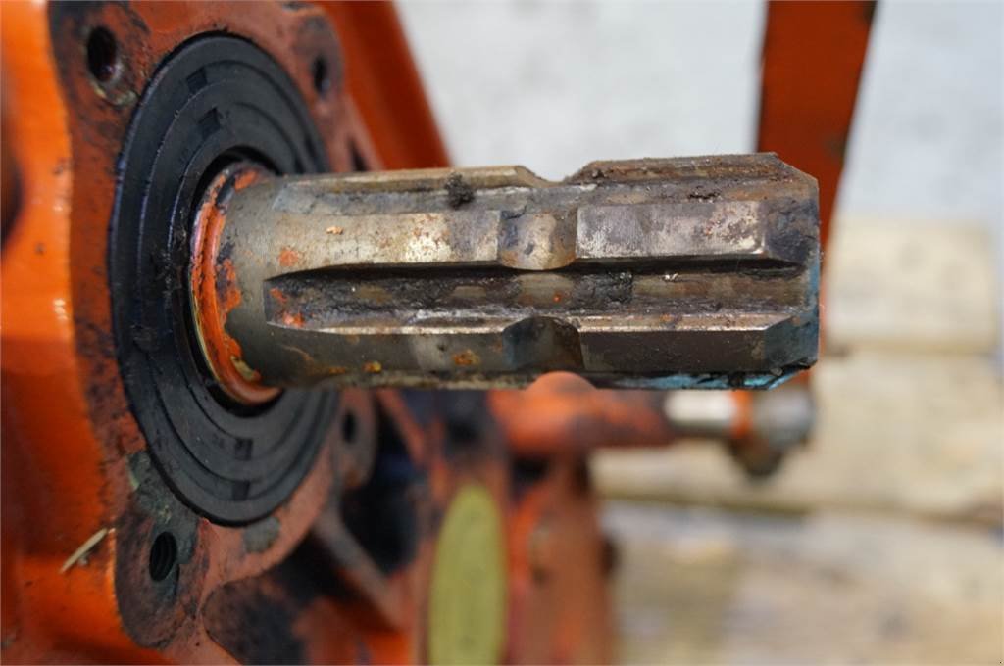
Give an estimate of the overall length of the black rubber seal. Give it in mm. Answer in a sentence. Measured along its longest side, the black rubber seal is about 80 millimeters.
